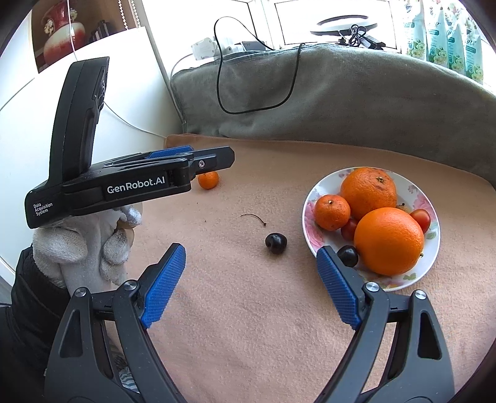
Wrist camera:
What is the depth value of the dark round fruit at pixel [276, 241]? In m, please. 0.210 m
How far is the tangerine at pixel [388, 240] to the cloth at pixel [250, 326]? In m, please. 0.151 m
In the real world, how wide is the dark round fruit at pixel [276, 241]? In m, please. 0.025 m
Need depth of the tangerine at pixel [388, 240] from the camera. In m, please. 0.127 m
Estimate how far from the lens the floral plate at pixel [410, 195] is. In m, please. 0.190 m
